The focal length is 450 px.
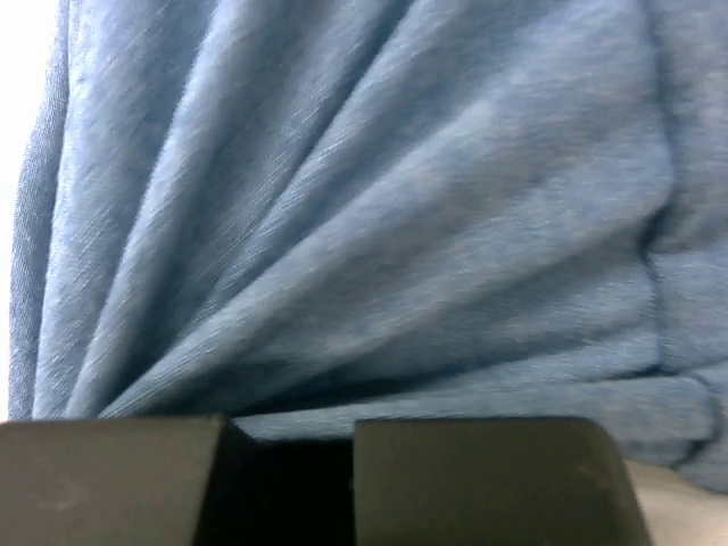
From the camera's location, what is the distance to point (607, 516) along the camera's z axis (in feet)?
0.092

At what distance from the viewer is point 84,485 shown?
0.030 meters

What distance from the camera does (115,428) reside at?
33 mm

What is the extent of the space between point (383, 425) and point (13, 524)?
0.026 meters

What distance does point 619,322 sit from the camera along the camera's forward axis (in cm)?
7.7

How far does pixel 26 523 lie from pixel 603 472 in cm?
3.9

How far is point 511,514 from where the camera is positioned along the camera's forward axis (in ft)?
0.095

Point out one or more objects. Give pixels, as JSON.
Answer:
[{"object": "blue folds", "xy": [364, 205]}]

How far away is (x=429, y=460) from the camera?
31mm

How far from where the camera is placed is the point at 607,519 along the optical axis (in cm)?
2.8

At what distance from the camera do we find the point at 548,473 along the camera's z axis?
0.030 meters

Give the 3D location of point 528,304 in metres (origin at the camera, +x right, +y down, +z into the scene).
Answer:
(0.028, 0.005, 0.079)

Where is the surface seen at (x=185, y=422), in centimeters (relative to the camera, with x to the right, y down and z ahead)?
(-1.5, 1.2, 3.6)
